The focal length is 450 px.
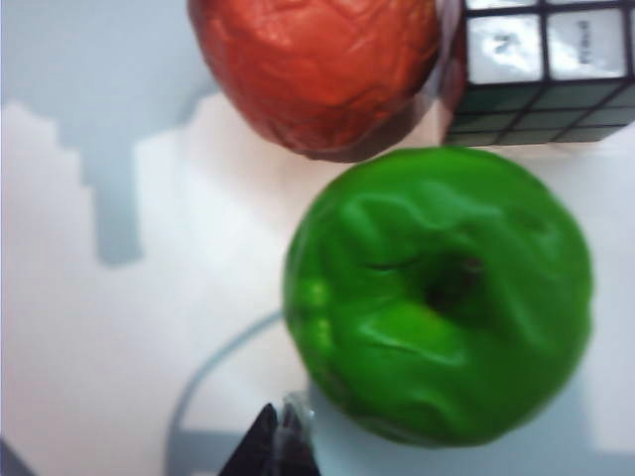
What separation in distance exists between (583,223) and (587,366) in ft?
0.17

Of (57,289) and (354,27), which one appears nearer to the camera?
(354,27)

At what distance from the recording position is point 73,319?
183 millimetres

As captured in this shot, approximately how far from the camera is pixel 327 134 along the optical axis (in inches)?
5.09

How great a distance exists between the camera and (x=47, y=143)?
0.615 feet

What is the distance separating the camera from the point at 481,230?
3.88 inches

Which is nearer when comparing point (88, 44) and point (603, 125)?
point (603, 125)

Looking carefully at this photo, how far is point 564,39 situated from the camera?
109 millimetres

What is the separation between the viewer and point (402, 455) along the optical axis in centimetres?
16.5

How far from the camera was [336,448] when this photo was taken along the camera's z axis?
0.17m

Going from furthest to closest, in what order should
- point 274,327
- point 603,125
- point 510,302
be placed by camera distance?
point 274,327 → point 603,125 → point 510,302

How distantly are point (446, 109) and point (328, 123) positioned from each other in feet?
0.14

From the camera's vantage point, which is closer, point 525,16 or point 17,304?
point 525,16

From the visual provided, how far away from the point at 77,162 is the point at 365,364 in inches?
5.91

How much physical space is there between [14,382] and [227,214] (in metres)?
0.11

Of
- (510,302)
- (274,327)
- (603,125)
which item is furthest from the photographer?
(274,327)

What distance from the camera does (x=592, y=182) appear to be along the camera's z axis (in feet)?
0.53

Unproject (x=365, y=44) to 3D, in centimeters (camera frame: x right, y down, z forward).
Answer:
(1.0, -4.6, 10.8)

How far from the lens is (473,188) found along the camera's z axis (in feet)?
0.33

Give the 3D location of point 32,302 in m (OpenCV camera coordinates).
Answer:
(-0.119, 0.027, 0.186)

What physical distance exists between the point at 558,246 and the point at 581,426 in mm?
96

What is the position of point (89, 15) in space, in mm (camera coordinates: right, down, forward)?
(-97, -92, 187)

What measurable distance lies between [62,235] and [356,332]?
142mm
